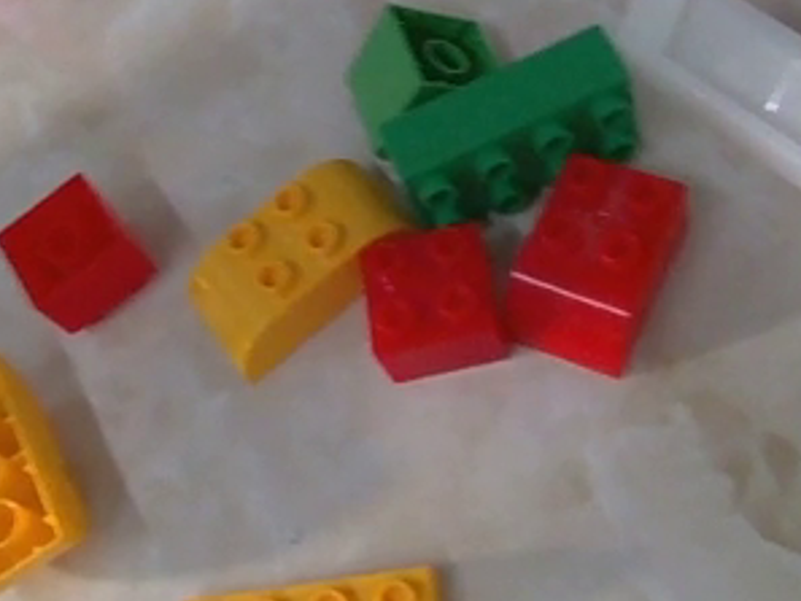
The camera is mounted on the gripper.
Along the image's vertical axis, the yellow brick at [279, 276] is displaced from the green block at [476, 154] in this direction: down.
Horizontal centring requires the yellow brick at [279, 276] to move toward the right.
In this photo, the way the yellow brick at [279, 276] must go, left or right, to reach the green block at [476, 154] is right.
